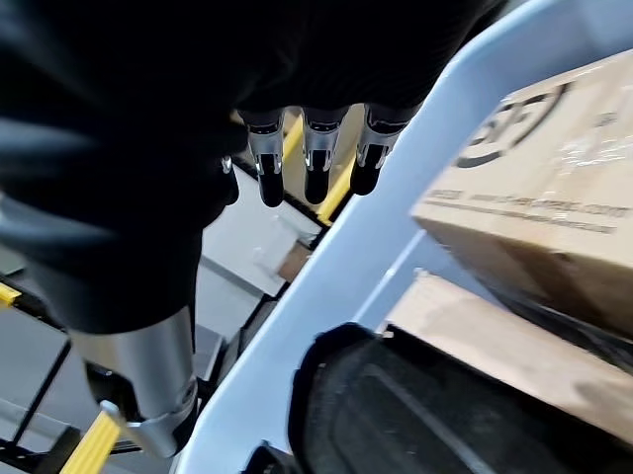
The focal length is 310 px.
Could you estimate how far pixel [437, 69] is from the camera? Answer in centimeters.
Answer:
Approximately 7.9 centimeters.
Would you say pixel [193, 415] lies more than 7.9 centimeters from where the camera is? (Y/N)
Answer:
Y
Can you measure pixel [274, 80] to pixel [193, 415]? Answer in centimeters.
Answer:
I get 12.3 centimeters.
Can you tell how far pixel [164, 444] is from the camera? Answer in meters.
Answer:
0.121 meters from the camera.
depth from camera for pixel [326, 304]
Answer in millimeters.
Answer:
I'd estimate 340 millimeters.
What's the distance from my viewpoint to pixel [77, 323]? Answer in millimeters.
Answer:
Roughly 78 millimeters.
